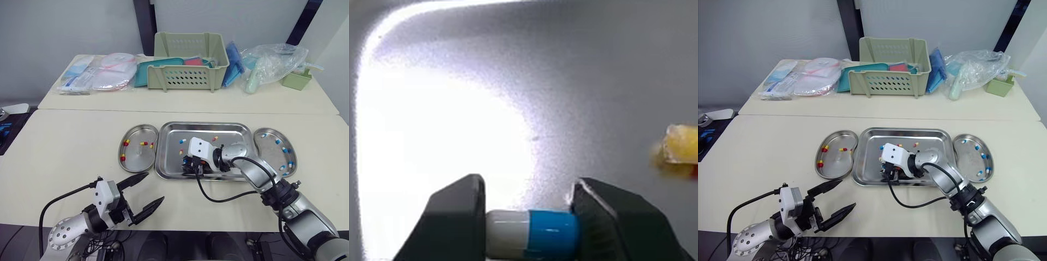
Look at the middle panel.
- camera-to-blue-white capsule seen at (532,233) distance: 9.8 centimeters
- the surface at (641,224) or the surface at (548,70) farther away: the surface at (548,70)
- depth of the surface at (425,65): 12.0 centimeters
